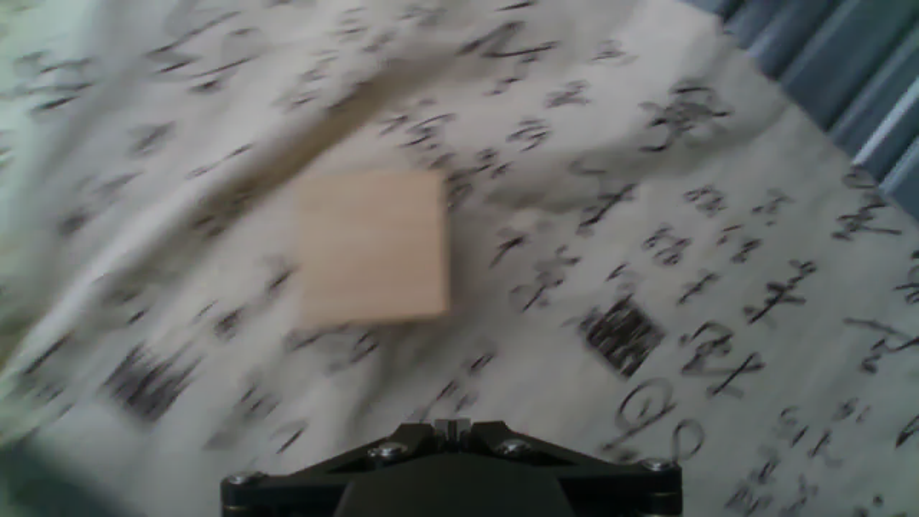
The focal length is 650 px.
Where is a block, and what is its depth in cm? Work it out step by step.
Pixel: (371, 275)
Opposite edges: (368, 172), (375, 322)
Size in the image = √((375 - 368)² + (322 - 172)²) = 150 px
True size ≈ 6.0 cm
Distance from the camera = focal length · true size / size in the image = 650 · 6.0 / 150 = 26.0 cm
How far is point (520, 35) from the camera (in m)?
0.317
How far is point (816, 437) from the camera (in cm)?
32.0
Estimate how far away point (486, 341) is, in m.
0.310
